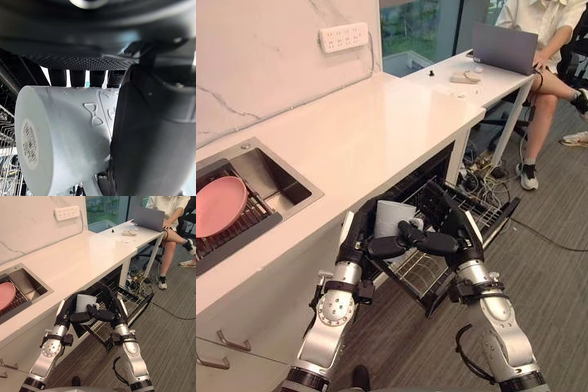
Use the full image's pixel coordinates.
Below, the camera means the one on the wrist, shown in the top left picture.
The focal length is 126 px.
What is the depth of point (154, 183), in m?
0.054
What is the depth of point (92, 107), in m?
0.080
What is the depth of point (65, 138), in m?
0.066
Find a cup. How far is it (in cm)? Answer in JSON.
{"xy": [69, 143], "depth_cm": 6.7}
